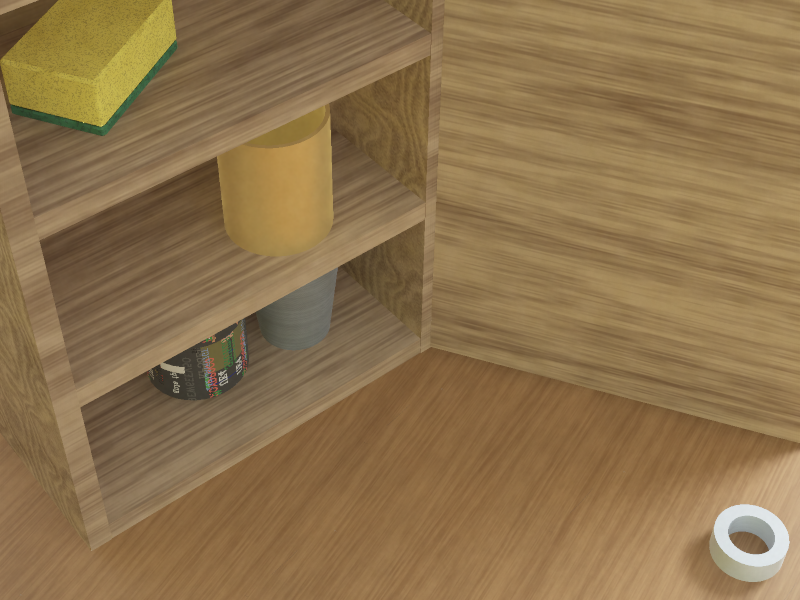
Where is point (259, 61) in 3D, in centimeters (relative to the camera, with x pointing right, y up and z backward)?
(-8.6, 14.6, -82.5)

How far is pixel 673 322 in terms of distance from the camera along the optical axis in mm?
958

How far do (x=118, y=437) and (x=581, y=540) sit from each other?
13.42 inches

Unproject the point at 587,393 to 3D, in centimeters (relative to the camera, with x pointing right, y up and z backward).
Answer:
(14.4, -7.2, -103.4)

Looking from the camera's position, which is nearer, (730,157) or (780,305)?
(730,157)

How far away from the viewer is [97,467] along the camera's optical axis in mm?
959

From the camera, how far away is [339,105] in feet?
3.227

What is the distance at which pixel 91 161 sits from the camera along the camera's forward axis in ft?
2.481

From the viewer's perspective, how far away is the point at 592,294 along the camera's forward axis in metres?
0.966

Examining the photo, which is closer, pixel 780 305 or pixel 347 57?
pixel 347 57

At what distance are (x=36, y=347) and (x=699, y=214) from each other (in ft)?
1.409

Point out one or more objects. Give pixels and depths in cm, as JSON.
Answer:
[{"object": "sponge", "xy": [88, 61], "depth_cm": 75.8}]

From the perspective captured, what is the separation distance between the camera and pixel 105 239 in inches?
36.15

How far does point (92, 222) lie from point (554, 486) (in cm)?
37.8

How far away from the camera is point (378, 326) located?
1.059 m

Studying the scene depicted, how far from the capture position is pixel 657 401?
3.344 ft

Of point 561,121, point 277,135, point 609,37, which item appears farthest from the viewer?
point 277,135

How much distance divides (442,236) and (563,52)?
192 millimetres
